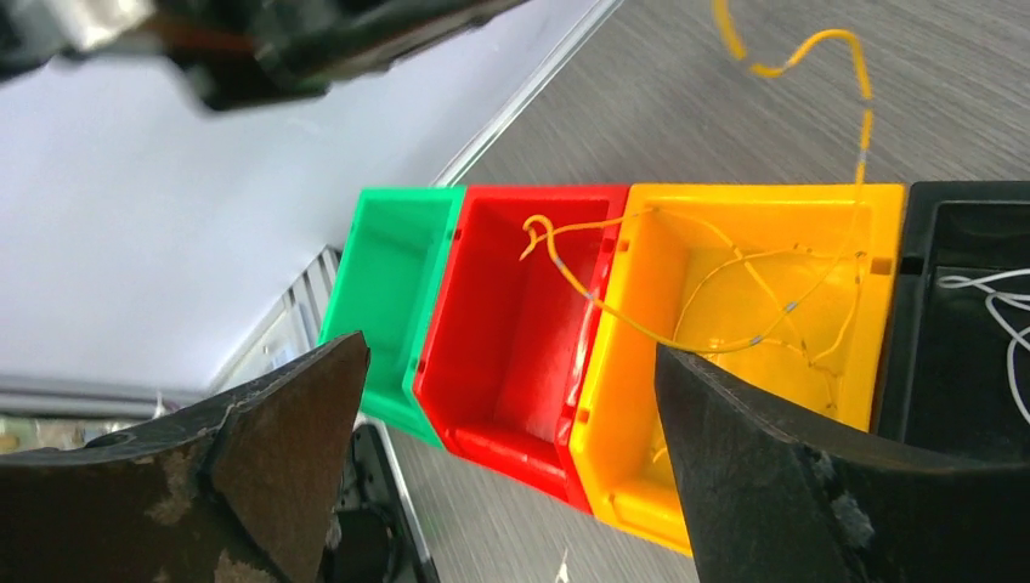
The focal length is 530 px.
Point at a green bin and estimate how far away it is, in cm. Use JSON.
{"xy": [406, 218], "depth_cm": 42.3}
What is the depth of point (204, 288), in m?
0.550
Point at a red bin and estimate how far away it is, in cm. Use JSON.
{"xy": [513, 328], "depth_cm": 39.3}
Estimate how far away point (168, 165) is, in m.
0.440
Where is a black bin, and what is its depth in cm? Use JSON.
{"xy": [945, 409], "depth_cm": 23.8}
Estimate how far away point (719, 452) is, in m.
0.103
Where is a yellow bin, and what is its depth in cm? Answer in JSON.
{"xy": [788, 225], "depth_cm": 24.8}
